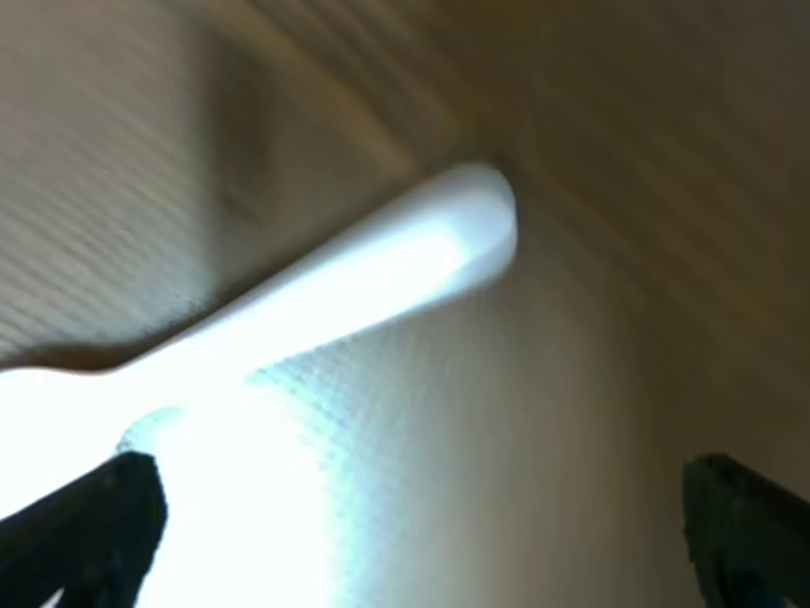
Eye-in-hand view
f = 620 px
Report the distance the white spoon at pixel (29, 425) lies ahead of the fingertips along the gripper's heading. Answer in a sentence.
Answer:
Along the tool axis, the white spoon at pixel (29, 425) sits beyond the tool tip by 0.048 metres.
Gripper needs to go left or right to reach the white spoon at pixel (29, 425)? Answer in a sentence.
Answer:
Aligning the TCP with the white spoon at pixel (29, 425) requires a shift to the left.
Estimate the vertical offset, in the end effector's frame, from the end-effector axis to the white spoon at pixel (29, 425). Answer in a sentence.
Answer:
The up/down offset of the white spoon at pixel (29, 425) from the tool axis, in the gripper's frame, is 0.030 metres down.
